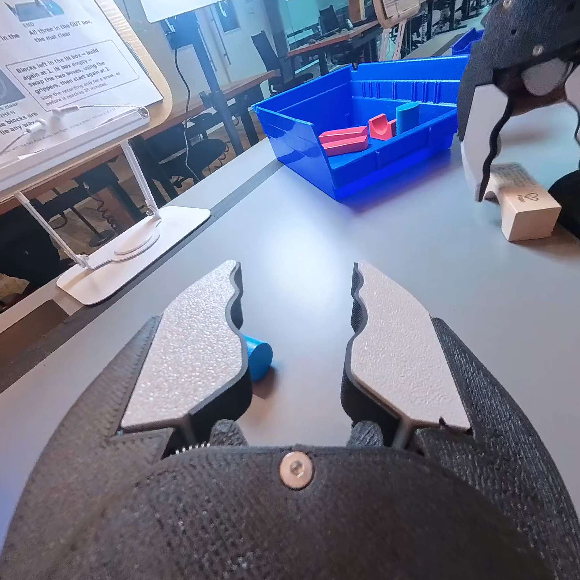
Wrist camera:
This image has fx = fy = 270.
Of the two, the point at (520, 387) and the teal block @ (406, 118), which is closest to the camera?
point at (520, 387)
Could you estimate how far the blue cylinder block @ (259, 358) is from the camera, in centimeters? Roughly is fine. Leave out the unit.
20
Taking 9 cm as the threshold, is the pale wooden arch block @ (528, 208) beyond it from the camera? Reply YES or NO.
YES
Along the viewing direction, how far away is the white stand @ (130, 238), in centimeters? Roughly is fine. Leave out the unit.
46
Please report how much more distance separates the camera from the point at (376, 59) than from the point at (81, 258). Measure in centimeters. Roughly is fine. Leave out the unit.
292
